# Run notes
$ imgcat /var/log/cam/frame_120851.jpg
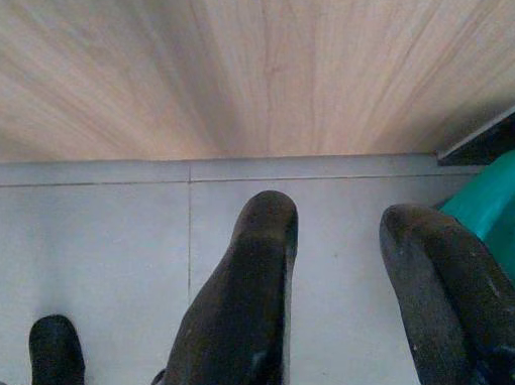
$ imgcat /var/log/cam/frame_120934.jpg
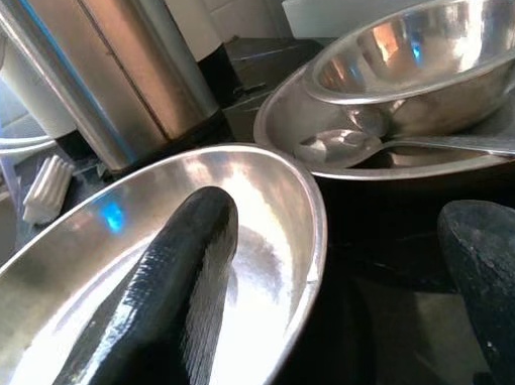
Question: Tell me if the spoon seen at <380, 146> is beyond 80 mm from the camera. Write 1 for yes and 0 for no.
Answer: 1

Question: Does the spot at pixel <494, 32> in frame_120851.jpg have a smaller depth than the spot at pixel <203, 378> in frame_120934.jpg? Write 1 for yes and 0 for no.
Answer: 0

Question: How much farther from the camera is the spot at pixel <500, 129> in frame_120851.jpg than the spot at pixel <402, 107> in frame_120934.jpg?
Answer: 330 mm.

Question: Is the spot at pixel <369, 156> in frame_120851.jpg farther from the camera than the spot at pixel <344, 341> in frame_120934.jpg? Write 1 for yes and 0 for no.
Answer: 1

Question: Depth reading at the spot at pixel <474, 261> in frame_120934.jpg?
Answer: 76 mm.

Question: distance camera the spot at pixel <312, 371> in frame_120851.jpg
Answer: 649 mm.

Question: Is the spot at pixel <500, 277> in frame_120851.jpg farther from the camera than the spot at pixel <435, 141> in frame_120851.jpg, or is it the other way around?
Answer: The spot at pixel <435, 141> in frame_120851.jpg.

